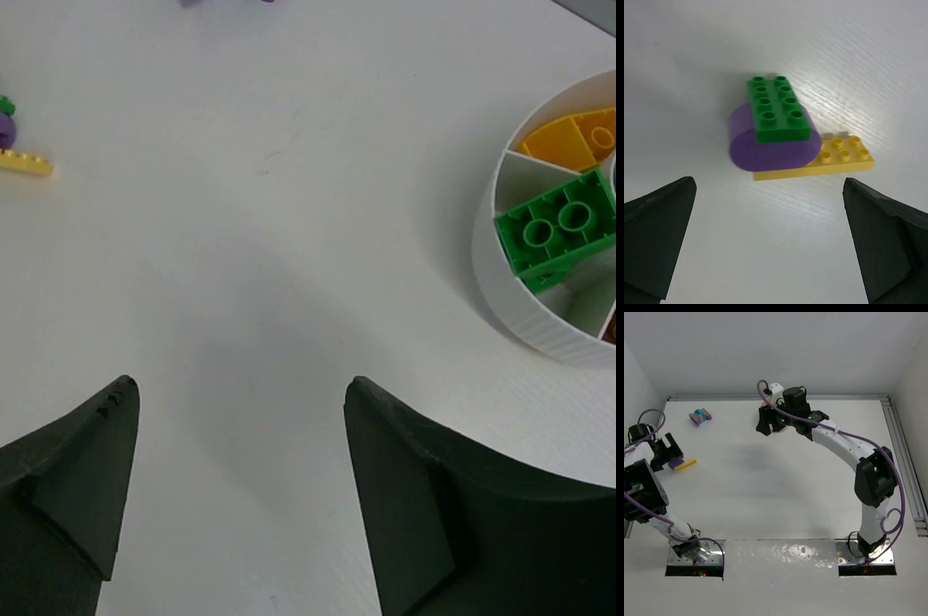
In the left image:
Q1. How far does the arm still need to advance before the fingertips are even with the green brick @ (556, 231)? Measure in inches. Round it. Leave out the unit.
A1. 4

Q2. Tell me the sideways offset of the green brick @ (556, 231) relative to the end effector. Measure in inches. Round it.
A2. 6 right

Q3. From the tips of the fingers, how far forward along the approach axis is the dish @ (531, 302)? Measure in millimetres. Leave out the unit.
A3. 81

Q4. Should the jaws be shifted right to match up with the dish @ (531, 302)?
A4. yes

